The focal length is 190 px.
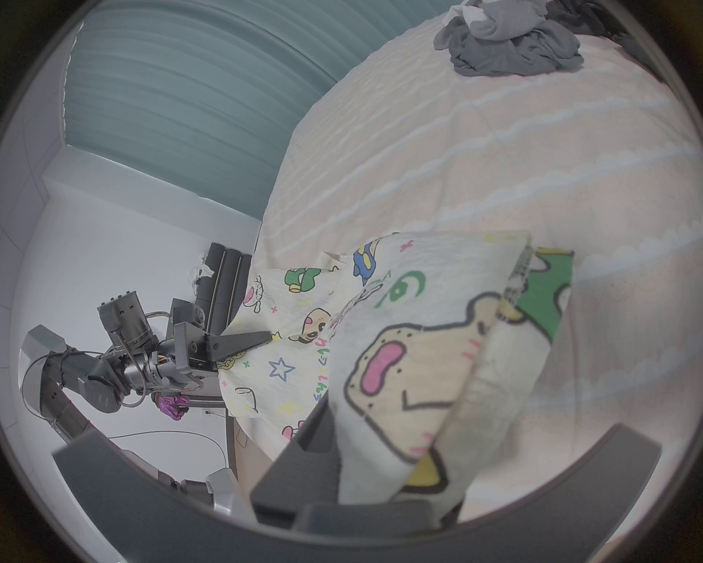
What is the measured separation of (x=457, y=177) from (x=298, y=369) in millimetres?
262

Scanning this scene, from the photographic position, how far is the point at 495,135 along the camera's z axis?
135mm

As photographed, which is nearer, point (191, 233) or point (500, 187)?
point (500, 187)

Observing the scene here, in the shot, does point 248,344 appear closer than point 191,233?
Yes

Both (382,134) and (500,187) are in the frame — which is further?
(382,134)

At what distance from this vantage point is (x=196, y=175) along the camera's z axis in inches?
53.34

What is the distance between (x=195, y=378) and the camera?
158 millimetres

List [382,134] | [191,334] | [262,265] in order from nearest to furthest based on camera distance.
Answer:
[191,334] < [382,134] < [262,265]

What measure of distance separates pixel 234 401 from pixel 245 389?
2.2cm

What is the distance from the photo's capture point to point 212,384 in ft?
5.029

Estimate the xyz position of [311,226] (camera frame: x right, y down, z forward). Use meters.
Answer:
(-0.076, -0.104, 0.350)

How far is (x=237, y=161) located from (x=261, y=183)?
0.343m

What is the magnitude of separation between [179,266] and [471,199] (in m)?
2.219

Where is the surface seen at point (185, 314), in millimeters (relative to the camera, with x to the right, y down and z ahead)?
(-210, 41, 191)

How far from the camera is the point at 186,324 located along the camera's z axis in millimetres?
152

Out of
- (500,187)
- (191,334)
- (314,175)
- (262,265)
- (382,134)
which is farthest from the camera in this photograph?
(262,265)

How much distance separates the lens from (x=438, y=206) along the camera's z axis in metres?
0.170

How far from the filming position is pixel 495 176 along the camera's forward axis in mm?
133

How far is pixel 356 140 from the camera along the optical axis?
0.331 m

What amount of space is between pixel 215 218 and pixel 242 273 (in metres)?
0.674

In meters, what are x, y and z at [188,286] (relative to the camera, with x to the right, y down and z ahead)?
(-1.601, 0.045, 1.515)

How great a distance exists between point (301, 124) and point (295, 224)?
2.914ft

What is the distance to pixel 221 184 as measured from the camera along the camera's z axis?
1.546 m
